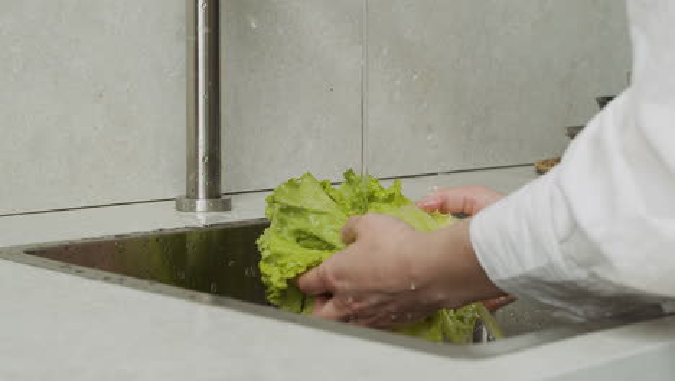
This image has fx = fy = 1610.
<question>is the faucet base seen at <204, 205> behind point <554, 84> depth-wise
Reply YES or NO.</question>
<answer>NO</answer>
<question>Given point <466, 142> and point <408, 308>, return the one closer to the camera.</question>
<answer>point <408, 308></answer>
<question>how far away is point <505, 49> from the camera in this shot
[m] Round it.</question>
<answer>2.1</answer>
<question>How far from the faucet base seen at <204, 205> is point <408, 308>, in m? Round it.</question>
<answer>0.4</answer>
